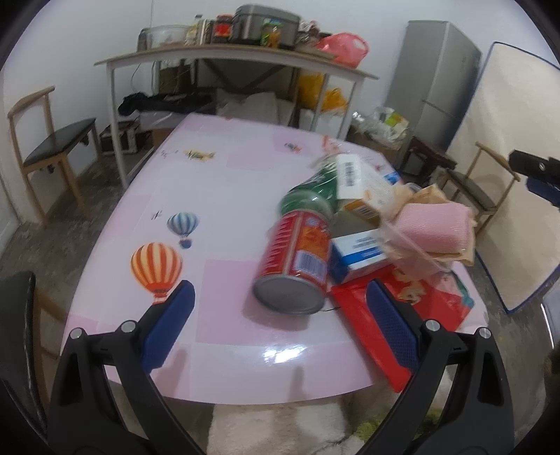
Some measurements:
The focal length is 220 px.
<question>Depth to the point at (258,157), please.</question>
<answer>around 43 cm</answer>
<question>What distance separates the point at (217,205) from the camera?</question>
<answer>around 29 cm</answer>
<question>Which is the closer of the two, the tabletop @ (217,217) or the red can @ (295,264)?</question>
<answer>the red can</answer>
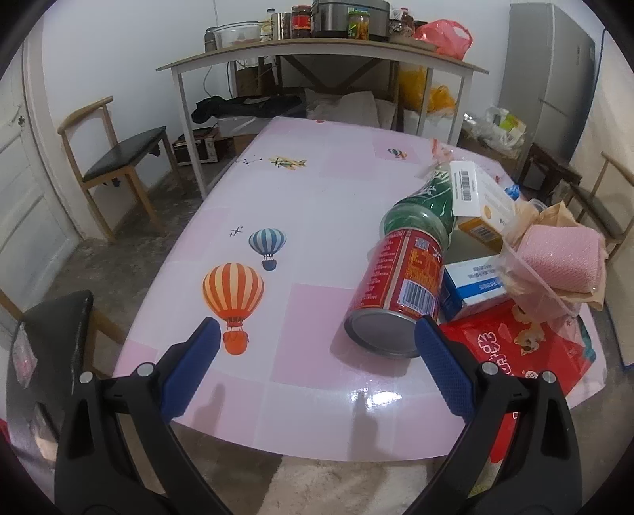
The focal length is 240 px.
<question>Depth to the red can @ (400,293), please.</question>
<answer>around 14 cm</answer>
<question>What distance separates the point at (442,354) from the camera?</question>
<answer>around 8 cm</answer>
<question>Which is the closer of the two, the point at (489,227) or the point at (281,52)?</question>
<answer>the point at (489,227)</answer>
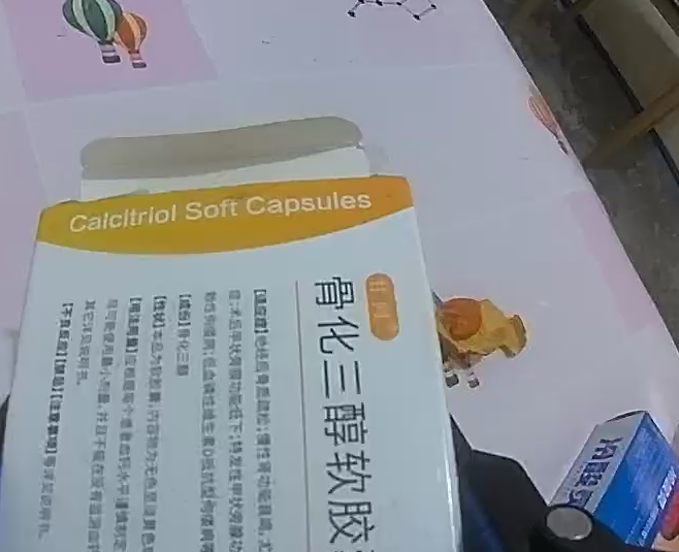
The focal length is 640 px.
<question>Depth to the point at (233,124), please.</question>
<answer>around 29 cm</answer>
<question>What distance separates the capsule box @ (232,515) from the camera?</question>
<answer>around 9 cm</answer>
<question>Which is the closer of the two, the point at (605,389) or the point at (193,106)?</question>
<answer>the point at (193,106)</answer>
